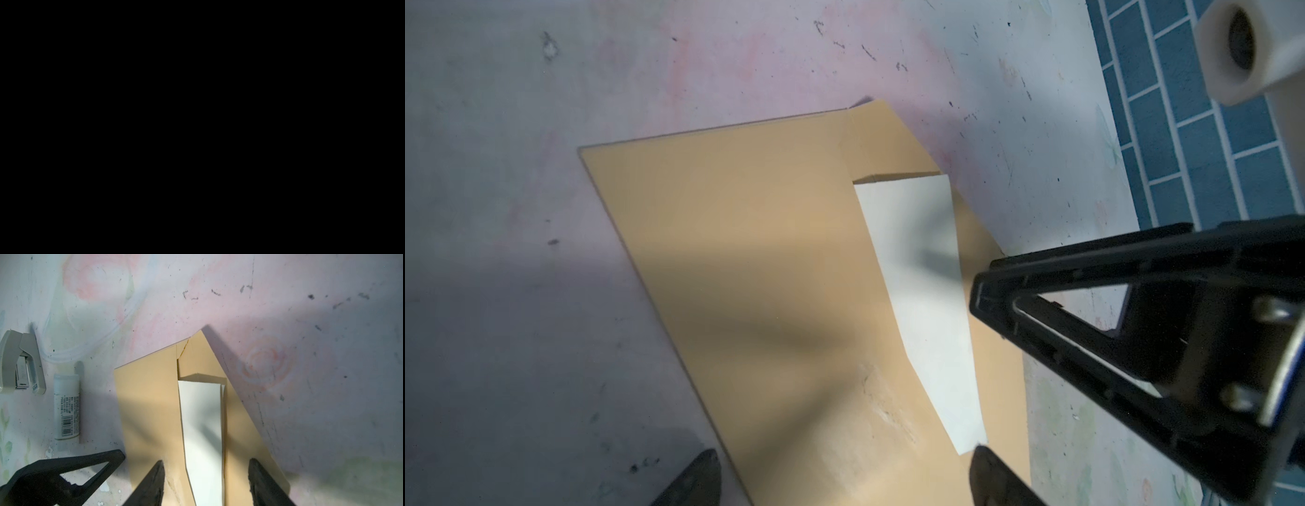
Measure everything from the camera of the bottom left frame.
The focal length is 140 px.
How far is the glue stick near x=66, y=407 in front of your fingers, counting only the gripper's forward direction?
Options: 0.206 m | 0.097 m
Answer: 0.097 m
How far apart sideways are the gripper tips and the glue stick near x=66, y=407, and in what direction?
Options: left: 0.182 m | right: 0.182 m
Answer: left: 0.182 m
